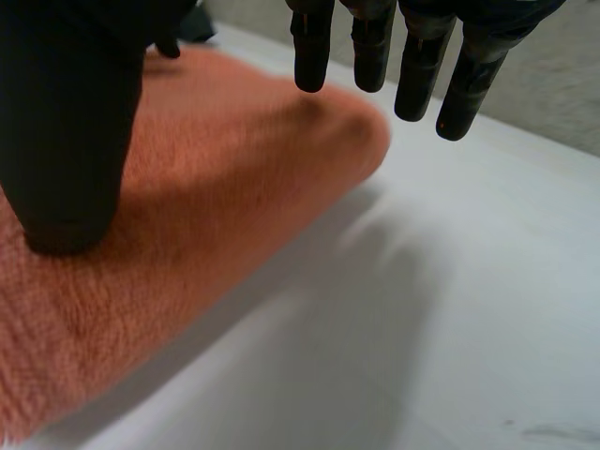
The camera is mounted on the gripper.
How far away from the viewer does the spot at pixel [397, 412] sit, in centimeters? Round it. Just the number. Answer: 13
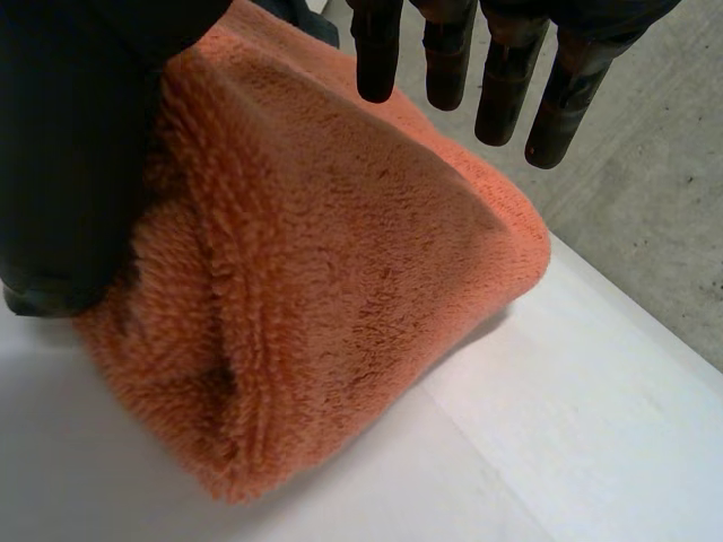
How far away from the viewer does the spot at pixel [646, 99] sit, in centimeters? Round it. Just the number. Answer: 56
